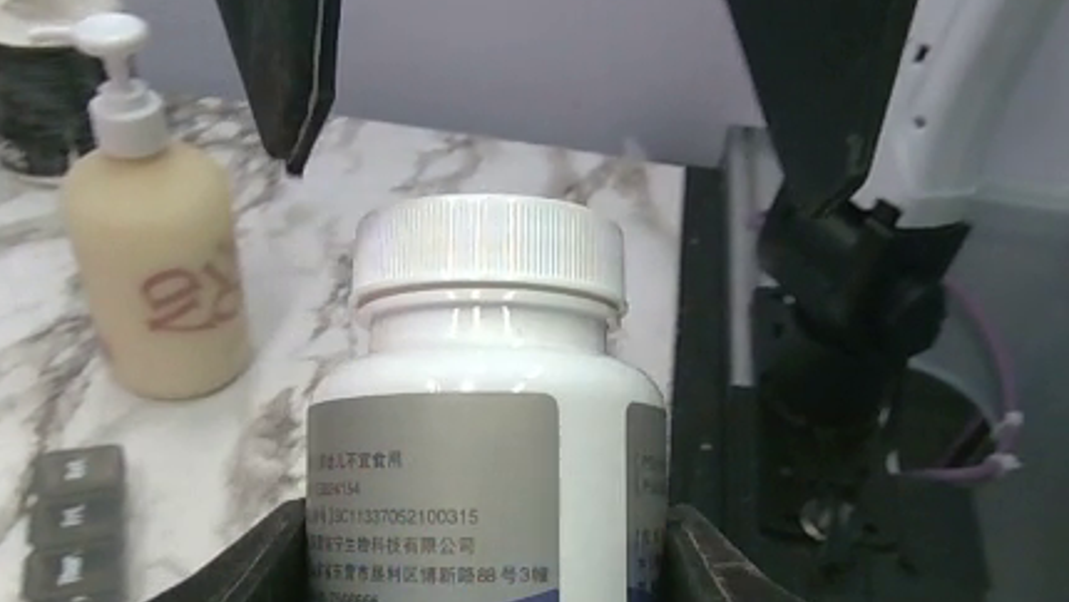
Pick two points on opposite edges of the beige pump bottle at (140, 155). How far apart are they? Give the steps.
True size ≈ 18.8 cm
Endpoints: (122, 13), (172, 398)
Apparent size = √((172 − 122)² + (398 − 13)²) = 388 px
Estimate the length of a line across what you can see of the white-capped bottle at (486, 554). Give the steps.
True size ≈ 4.4 cm
Endpoints: (311, 554), (660, 554)
Apparent size = 660 − 311 = 349 px
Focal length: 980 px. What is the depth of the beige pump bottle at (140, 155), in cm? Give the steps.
Distance = focal length × true size ÷ apparent size = 980 × 18.8 ÷ 388 = 47.5 cm
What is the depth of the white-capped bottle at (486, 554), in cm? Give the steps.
Distance = focal length × true size ÷ apparent size = 980 × 4.4 ÷ 349 = 12.4 cm
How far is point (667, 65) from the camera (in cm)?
73.7
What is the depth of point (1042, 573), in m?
0.481
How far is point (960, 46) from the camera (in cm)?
37.9
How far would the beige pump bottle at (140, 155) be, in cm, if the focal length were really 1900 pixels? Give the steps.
Distance = focal length × true size ÷ apparent size = 1900 × 18.8 ÷ 388 = 92.1 cm
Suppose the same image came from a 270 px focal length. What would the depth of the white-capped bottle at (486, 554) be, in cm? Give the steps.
Distance = focal length × true size ÷ apparent size = 270 × 4.4 ÷ 349 = 3.4 cm
